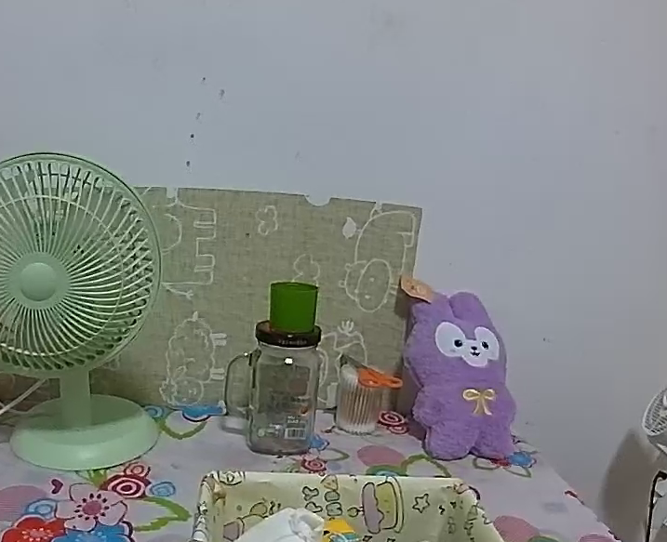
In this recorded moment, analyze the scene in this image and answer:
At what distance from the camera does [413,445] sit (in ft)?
2.217

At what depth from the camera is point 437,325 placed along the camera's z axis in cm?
71.4

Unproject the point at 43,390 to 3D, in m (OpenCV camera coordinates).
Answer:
(-0.377, 0.147, 0.667)

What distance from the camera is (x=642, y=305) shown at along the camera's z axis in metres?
0.864

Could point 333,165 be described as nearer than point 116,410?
No

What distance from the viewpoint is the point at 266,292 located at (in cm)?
73.1

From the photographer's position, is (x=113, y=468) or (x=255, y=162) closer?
(x=113, y=468)

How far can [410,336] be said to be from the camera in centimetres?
72.8

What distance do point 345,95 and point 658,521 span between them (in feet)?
2.569

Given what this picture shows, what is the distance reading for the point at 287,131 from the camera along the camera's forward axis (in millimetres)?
705

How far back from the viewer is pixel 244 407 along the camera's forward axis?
2.312ft

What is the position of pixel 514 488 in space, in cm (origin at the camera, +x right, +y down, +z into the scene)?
(21.2, 23.1, 59.0)

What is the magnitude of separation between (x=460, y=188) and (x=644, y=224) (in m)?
0.342

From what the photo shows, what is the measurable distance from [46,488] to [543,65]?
830 millimetres

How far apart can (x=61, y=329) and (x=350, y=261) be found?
1.280ft

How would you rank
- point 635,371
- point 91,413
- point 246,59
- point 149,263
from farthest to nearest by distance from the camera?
point 635,371
point 246,59
point 91,413
point 149,263

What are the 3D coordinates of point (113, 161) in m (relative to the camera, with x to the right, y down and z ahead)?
(-0.261, -0.144, 0.661)

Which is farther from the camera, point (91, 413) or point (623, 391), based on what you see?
point (623, 391)

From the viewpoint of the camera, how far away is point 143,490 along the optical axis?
502 mm

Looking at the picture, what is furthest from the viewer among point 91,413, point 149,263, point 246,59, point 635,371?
point 635,371

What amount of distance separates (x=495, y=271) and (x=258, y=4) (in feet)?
1.556

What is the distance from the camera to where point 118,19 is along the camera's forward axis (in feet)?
2.079

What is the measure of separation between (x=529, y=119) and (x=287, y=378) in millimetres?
502
